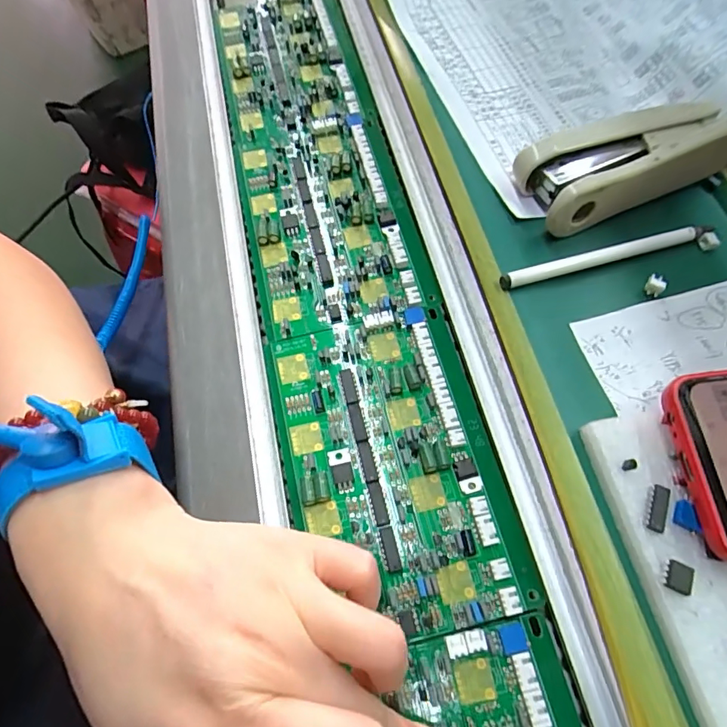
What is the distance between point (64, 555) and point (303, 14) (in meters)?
0.415

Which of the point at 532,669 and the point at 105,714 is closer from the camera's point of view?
the point at 105,714

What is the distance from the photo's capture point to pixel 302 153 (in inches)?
12.38

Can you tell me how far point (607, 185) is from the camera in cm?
24.2

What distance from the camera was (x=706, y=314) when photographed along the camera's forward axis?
0.787 feet

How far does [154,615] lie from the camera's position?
0.458ft

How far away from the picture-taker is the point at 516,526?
0.671 ft

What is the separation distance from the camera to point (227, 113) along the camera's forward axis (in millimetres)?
339

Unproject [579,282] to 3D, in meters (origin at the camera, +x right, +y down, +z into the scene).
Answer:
(0.117, -0.044, 0.253)

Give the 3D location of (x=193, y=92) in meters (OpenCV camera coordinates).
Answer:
(-0.120, -0.192, 0.345)

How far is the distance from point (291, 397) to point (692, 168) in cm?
25.5

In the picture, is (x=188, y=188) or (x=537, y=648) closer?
(x=537, y=648)

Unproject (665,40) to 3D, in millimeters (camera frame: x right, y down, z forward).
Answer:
(193, -205, 303)

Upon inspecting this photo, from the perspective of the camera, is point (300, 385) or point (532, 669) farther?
point (300, 385)

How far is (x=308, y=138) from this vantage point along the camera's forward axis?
322 millimetres

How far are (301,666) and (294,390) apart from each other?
0.131m

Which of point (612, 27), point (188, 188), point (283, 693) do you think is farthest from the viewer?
point (612, 27)

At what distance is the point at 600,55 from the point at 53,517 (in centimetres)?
41.1

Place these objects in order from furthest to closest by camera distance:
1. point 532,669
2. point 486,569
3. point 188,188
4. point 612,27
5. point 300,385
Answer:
1. point 612,27
2. point 188,188
3. point 300,385
4. point 486,569
5. point 532,669

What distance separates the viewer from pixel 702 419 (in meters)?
0.189

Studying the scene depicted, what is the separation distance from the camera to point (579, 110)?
30.9cm

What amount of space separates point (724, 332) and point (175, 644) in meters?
0.277

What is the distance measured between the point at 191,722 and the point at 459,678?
0.108m
